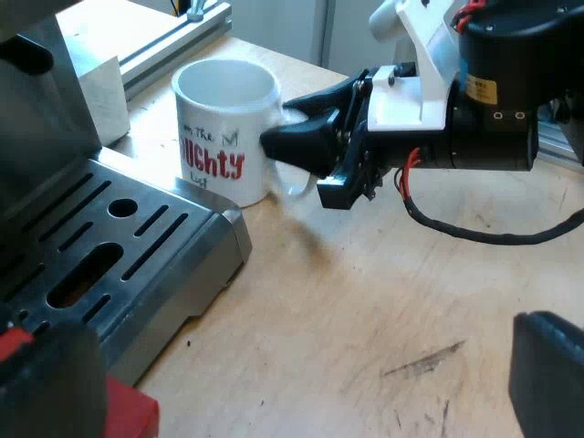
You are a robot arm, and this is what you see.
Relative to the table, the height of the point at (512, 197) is 0.0 inches.
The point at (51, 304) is 2.1 inches above the table.
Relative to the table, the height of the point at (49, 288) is 2.2 inches.
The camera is 12.7 inches above the table.
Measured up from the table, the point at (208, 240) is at 2.1 inches.
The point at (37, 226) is 2.2 inches above the table.
